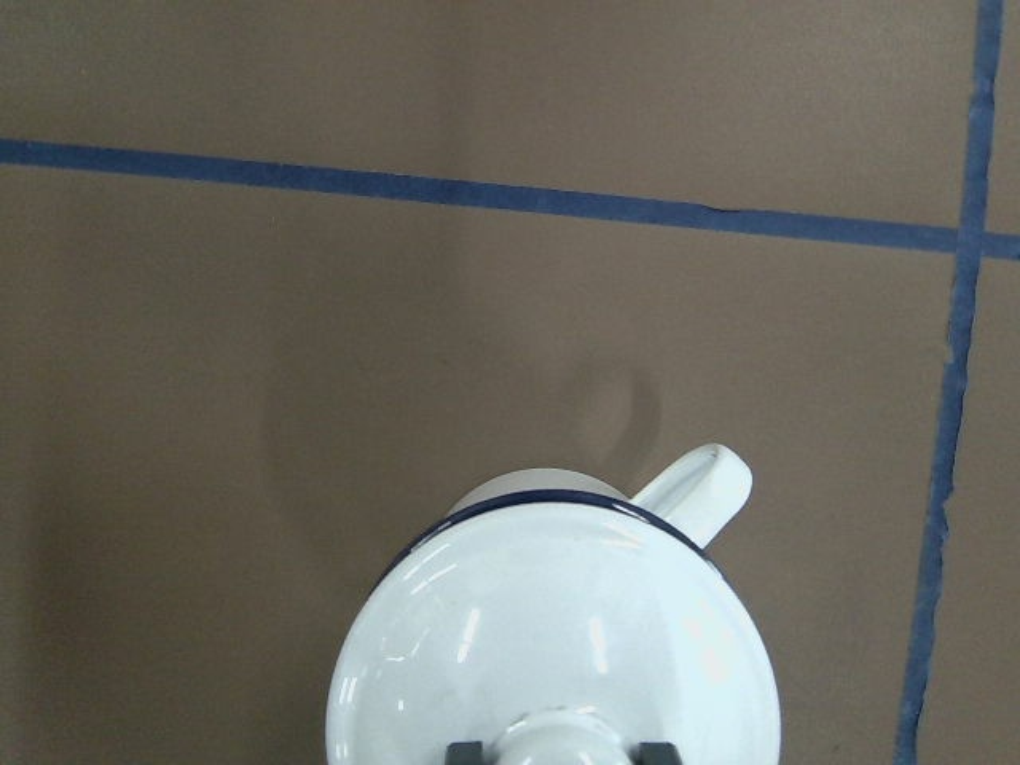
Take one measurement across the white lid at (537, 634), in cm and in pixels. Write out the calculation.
Actual size ≈ 9.3 cm
Endpoints: (349, 634), (757, 634)
Size in the image = 757 - 349 = 408 px
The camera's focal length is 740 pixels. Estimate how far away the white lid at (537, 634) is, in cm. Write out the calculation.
Depth = focal length · actual size / size in the image = 740 · 9.3 / 408 = 16.9 cm
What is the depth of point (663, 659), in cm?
16.1
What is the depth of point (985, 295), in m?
0.286
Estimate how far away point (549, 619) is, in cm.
16.0
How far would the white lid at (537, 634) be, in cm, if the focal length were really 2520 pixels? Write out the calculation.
Depth = focal length · actual size / size in the image = 2520 · 9.3 / 408 = 57.4 cm
